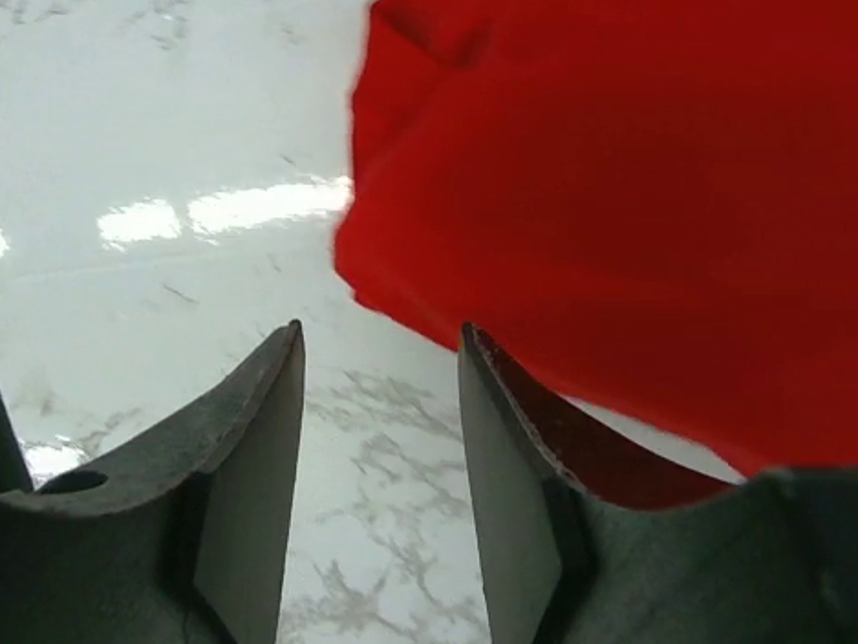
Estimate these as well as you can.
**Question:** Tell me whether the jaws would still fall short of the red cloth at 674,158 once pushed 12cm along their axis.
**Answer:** No.

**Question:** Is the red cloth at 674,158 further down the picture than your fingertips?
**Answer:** No.

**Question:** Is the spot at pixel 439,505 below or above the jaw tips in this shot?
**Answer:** In the shot, the spot at pixel 439,505 is below the jaw tips.

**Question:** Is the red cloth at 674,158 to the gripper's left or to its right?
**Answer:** Right, that's it.

